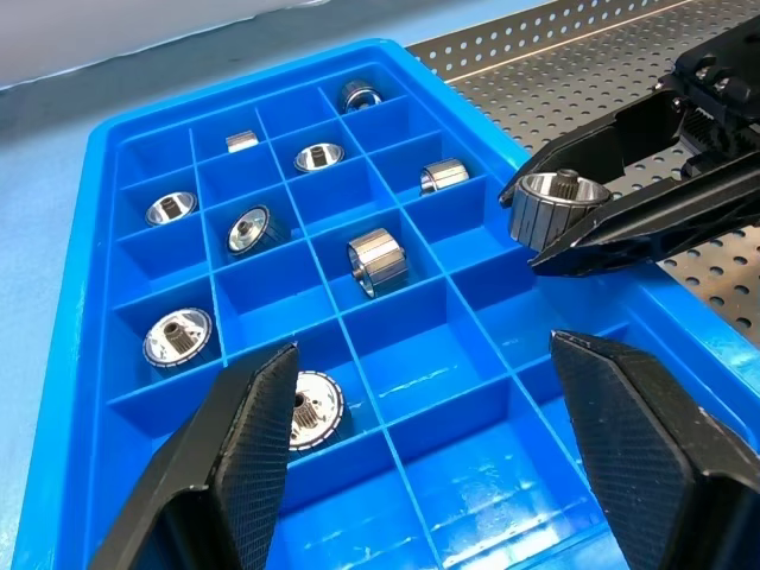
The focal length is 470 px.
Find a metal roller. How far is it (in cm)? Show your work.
Pixel: (550, 201)
Edges: (510, 229), (580, 177)
Apparent size = √((580 − 510)² + (229 − 177)²) = 87 px
True size ≈ 3.2 cm
Distance from the camera = focal length × true size ÷ apparent size = 470 × 3.2 ÷ 87 = 17.3 cm
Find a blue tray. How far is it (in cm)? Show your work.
Pixel: (453, 469)
Edges: (60, 304), (702, 306)
Apparent size = √((702 − 60)² + (306 − 304)²) = 642 px
True size ≈ 25.6 cm
Distance from the camera = focal length × true size ÷ apparent size = 470 × 25.6 ÷ 642 = 18.7 cm
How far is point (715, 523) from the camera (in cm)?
6.2
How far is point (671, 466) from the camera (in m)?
0.064
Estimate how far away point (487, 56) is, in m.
0.426
